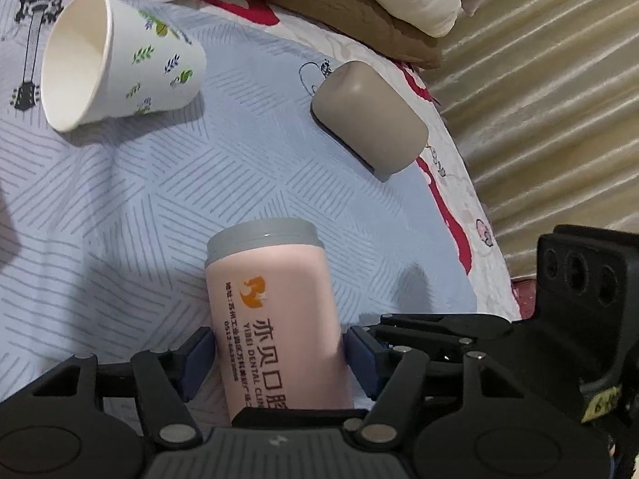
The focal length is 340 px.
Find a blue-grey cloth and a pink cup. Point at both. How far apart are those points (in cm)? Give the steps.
Blue-grey cloth: pixel (96, 222), depth ≈ 15.2 cm
Pink cup: pixel (267, 274), depth ≈ 14.3 cm
Gap across the image ≈ 8.8 cm
Depth gap = 15.2 − 14.3 = 0.9 cm
Straight-line distance = √(gap across the image² + depth gap²) = √(8.8² + 0.9²) = 8.8 cm
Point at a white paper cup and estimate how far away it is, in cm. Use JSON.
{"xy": [111, 60], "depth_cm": 11.9}
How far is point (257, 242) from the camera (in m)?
0.148
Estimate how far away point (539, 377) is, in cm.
11.5
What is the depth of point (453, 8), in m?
0.492
